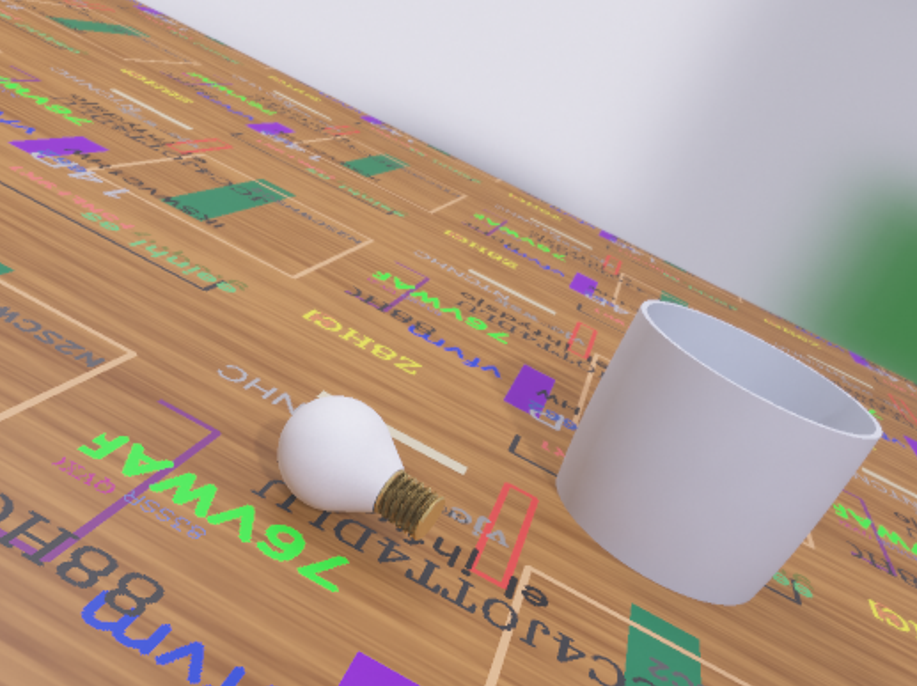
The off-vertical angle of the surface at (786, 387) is 0 deg.
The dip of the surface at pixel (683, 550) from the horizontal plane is 85 deg.
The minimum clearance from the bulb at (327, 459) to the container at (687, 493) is 9 cm.
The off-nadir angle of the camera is 72 deg.
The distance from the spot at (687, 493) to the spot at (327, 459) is 14 cm.
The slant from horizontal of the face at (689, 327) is 90 deg.
